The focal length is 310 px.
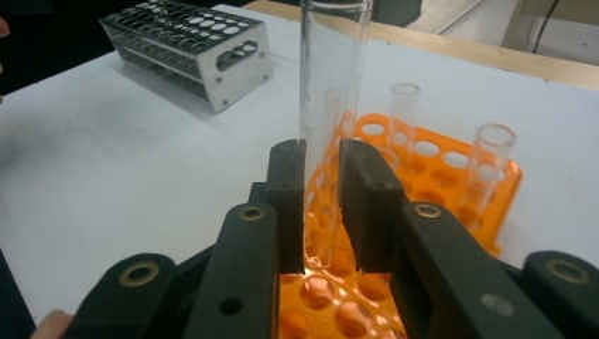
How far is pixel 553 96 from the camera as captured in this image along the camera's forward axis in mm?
327

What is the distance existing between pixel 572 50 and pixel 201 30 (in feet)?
6.886

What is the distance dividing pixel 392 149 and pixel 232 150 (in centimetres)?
18.5

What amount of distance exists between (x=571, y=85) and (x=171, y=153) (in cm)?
47.5

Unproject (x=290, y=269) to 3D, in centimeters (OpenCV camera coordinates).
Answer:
(-0.2, 2.7, 8.2)

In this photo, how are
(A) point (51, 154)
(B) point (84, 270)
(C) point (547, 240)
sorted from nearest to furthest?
1. (C) point (547, 240)
2. (B) point (84, 270)
3. (A) point (51, 154)

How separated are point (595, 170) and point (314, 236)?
0.291 meters

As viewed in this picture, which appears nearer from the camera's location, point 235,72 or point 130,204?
point 130,204

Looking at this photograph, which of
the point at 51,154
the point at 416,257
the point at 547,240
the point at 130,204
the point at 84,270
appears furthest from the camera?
the point at 51,154

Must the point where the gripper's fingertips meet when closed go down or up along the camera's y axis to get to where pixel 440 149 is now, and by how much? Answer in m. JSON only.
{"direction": "up", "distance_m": 0.021}

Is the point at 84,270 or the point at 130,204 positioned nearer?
the point at 84,270

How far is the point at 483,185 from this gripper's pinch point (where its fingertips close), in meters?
0.092

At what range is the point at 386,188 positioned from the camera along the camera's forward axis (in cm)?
7.5

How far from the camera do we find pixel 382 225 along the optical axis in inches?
3.09

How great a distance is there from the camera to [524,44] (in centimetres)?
129.5

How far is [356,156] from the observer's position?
3.57 inches

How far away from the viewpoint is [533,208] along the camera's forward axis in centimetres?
23.7

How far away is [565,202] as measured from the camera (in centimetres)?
23.7

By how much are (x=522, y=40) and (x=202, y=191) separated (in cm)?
155.0

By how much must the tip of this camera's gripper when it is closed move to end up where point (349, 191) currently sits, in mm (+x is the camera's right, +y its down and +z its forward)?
(6, 0, -24)

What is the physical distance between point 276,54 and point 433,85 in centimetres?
23.1

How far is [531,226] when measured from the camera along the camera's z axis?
8.89 inches

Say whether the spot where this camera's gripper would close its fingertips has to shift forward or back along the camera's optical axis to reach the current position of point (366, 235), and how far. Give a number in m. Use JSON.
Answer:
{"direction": "back", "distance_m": 0.033}

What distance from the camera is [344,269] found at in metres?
0.169

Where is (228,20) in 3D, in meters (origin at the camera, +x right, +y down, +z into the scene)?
(-0.088, -0.185, 0.381)

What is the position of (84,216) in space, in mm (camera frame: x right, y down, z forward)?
(-197, 44, 279)

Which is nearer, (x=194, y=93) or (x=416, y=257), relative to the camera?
(x=416, y=257)
